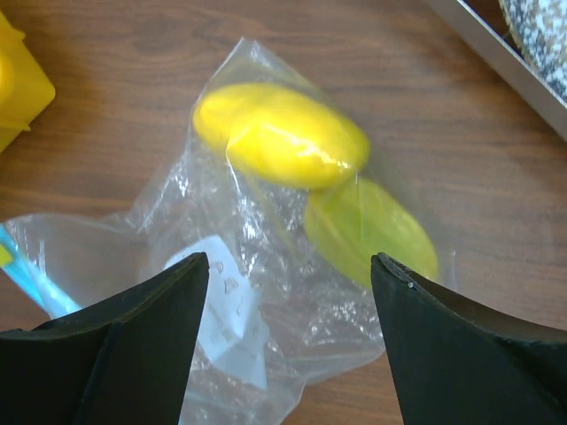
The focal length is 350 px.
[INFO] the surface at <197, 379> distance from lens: 0.292 m
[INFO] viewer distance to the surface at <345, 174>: 0.193 m
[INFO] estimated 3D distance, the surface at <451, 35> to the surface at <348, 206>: 0.140 m
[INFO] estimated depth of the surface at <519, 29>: 0.171 m
